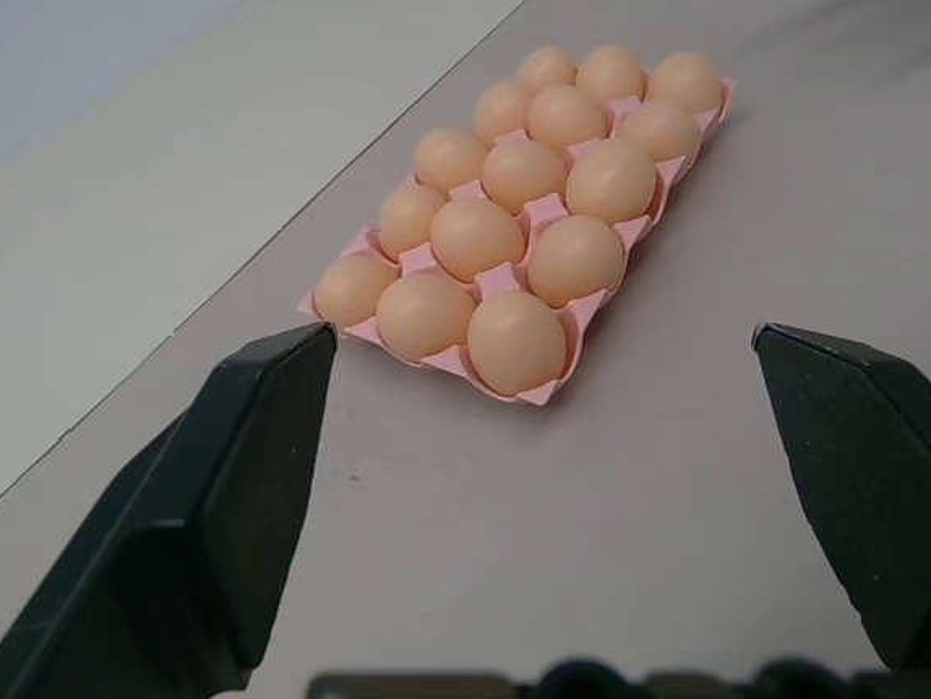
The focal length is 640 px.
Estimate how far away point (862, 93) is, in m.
0.338
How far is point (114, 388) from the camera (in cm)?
33.0
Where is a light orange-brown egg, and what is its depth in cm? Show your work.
Position in the image: (425, 310)
Edges: (378, 331), (467, 297)
Size in the image = √((467 − 378)² + (331 − 297)²) = 95 px
Actual size ≈ 4.0 cm
Depth = focal length × actual size ÷ size in the image = 640 × 4.0 ÷ 95 = 26.9 cm
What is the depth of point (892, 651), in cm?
7.1
